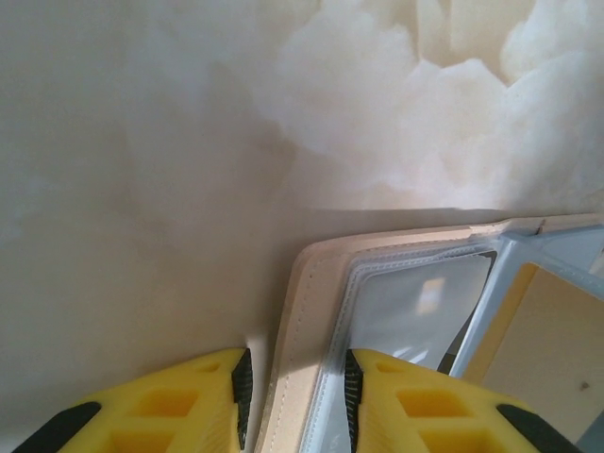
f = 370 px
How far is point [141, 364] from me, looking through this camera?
8 cm.

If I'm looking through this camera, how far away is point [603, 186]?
15 cm.

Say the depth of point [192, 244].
7 cm.

